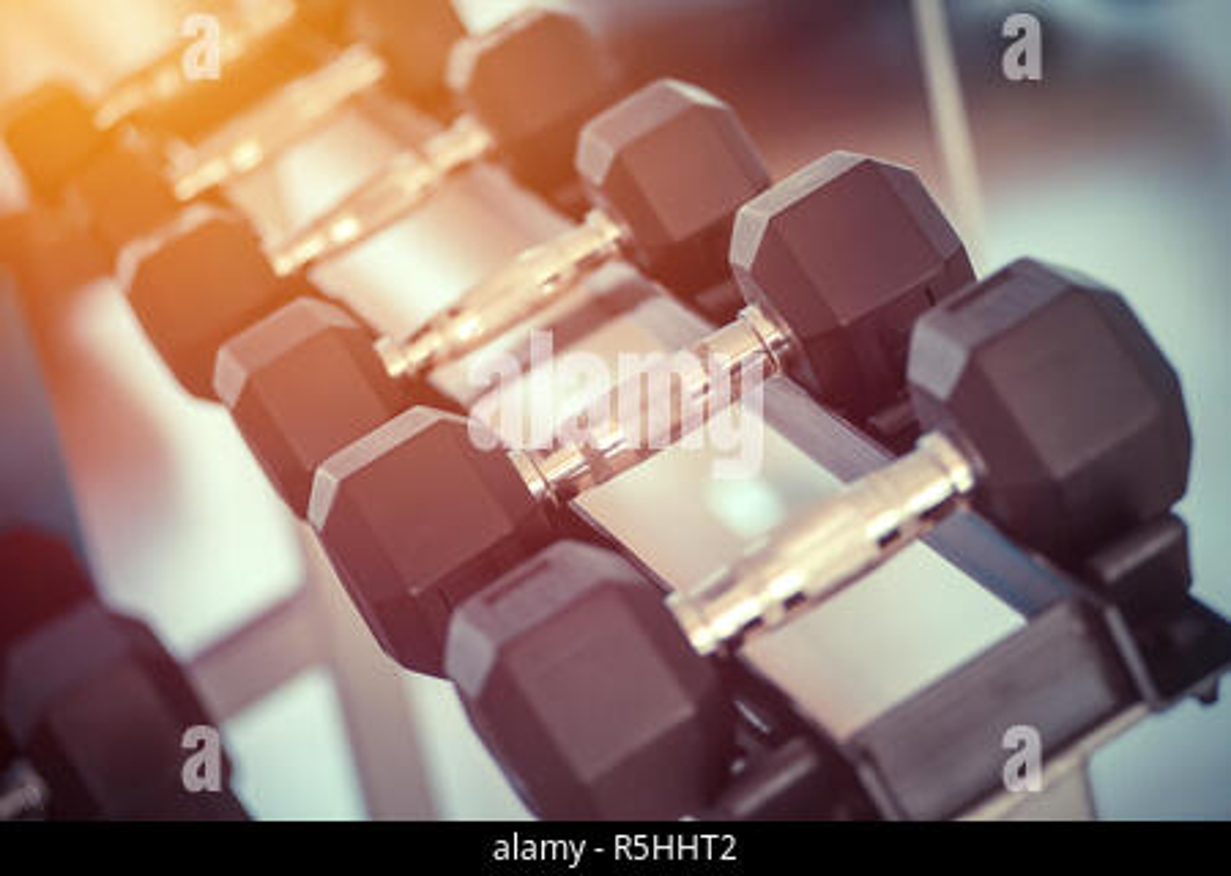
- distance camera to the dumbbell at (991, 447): 870 mm.
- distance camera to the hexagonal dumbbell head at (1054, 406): 858 mm.
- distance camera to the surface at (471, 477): 966 mm.
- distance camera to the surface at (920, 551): 952 mm.
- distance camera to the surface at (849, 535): 901 mm.
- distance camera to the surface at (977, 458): 883 mm.
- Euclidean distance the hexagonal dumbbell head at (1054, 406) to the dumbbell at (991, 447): 30 mm.
